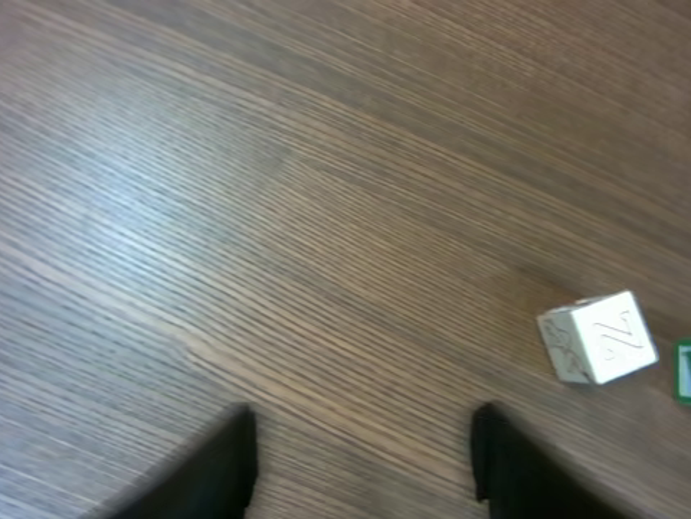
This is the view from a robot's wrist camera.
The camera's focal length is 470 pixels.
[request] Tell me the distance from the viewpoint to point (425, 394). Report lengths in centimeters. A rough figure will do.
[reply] Approximately 20 centimeters.
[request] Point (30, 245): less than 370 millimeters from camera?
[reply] Yes.
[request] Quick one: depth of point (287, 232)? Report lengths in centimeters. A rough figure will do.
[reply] Approximately 21 centimeters.
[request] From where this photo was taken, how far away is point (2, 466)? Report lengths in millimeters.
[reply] Approximately 177 millimeters.
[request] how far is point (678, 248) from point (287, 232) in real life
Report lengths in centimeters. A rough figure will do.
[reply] Approximately 20 centimeters.
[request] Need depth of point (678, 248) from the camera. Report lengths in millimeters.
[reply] Approximately 228 millimeters.
